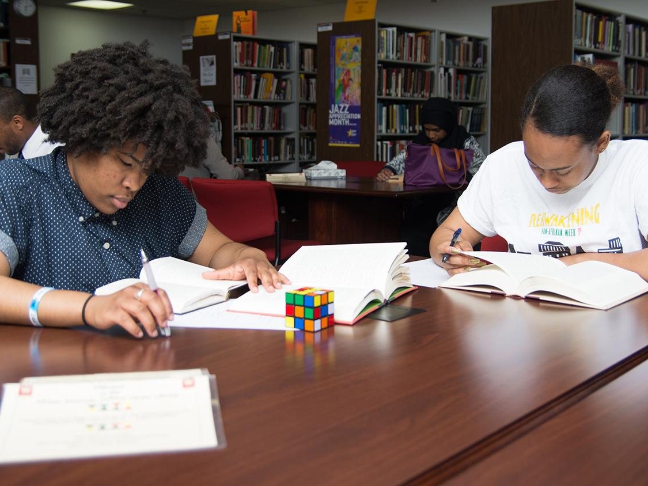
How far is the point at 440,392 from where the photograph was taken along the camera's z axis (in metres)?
0.79

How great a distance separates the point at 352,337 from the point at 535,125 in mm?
742

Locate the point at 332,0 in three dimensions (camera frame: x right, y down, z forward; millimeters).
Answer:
(121, -3412, 8792)

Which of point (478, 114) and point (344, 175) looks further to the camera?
point (478, 114)

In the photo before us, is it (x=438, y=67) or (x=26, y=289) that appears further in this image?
(x=438, y=67)

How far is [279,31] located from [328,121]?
13.6ft

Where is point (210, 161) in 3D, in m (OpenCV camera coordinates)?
(-0.77, -0.55, 4.23)

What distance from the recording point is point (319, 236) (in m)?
4.05

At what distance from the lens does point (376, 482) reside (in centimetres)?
57

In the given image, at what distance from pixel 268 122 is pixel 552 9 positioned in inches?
139

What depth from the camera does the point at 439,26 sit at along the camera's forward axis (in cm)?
807

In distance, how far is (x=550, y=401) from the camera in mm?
769

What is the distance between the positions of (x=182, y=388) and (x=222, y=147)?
6504 mm

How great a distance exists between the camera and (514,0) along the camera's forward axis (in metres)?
7.27

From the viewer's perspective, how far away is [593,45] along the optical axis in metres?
5.64

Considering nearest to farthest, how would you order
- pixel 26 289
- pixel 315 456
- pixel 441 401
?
pixel 315 456
pixel 441 401
pixel 26 289

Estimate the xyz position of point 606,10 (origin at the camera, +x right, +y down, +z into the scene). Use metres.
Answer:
(2.54, -2.09, 5.65)

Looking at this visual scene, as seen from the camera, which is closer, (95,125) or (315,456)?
(315,456)

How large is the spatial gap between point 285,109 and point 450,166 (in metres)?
4.18

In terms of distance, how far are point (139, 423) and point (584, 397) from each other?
1.78 ft

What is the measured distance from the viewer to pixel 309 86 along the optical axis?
7701 millimetres

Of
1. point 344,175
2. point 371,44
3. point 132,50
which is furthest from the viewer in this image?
point 371,44

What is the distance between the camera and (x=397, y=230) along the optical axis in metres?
4.43
